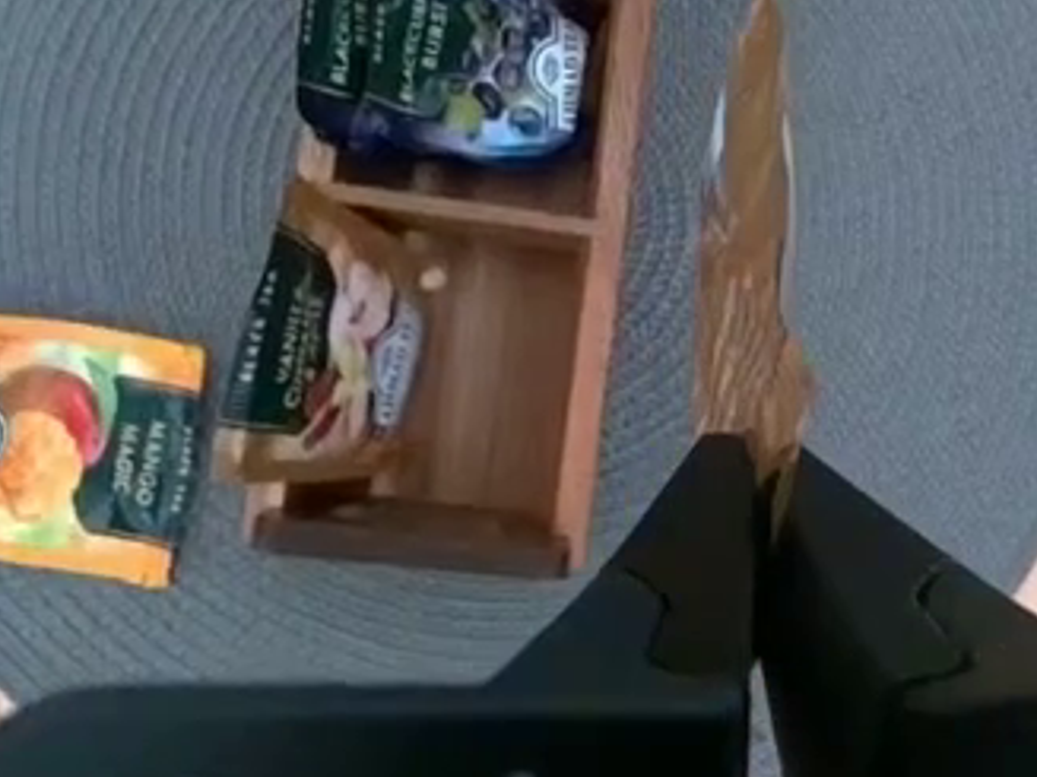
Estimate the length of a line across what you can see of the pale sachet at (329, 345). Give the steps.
Actual size ≈ 6.2 cm
Endpoints: (298, 480), (359, 217)
Size in the image = √((359 - 298)² + (480 - 217)²) = 270 px
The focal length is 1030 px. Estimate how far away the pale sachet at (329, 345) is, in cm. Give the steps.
Distance from the camera = focal length · actual size / size in the image = 1030 · 6.2 / 270 = 23.7 cm
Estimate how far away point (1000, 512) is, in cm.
31.3
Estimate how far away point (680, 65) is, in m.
0.306
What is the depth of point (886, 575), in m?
0.072
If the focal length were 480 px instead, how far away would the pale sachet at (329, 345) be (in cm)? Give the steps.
Distance from the camera = focal length · actual size / size in the image = 480 · 6.2 / 270 = 11.0 cm
